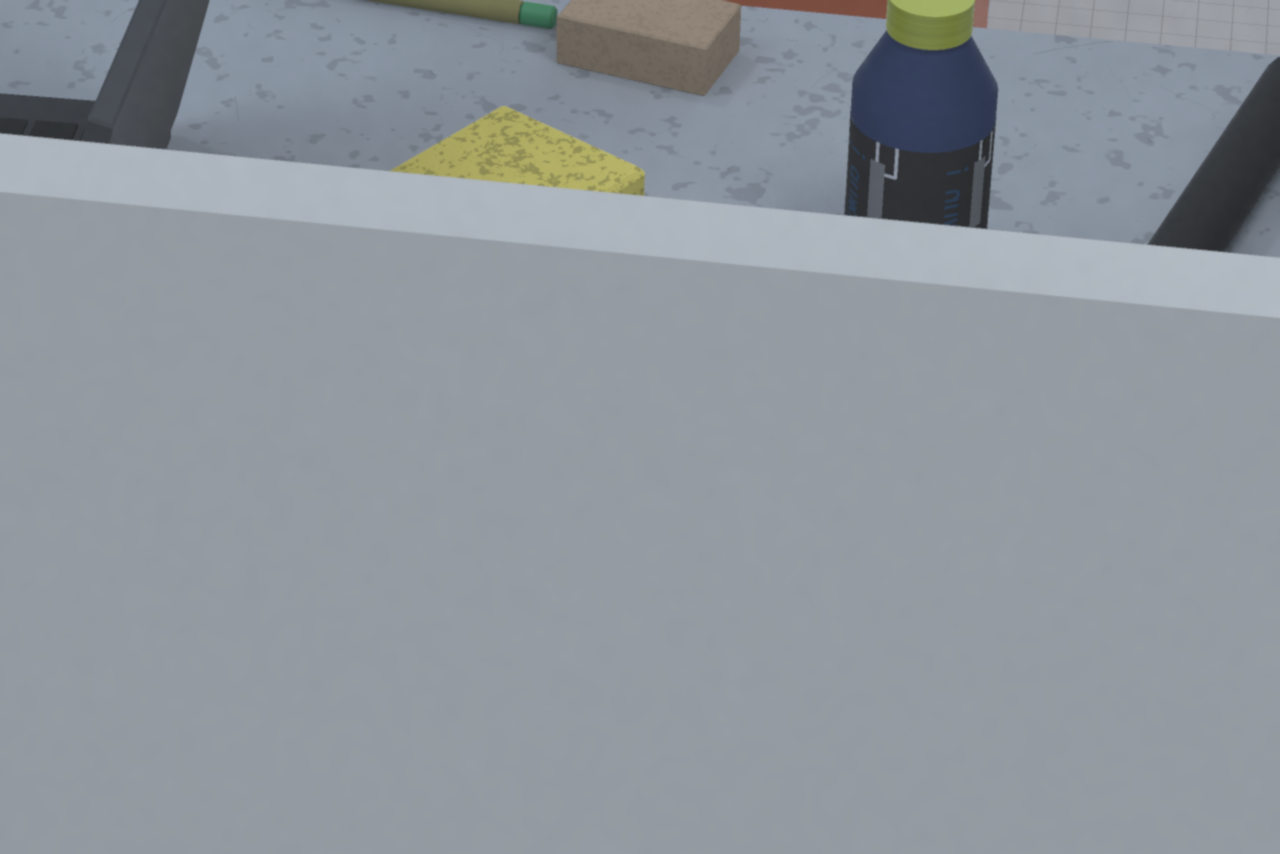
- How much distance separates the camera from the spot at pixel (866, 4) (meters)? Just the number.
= 2.79
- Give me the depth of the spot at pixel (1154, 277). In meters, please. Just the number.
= 0.77
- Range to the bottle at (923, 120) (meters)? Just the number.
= 1.47
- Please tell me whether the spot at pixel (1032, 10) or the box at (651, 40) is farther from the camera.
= spot at pixel (1032, 10)
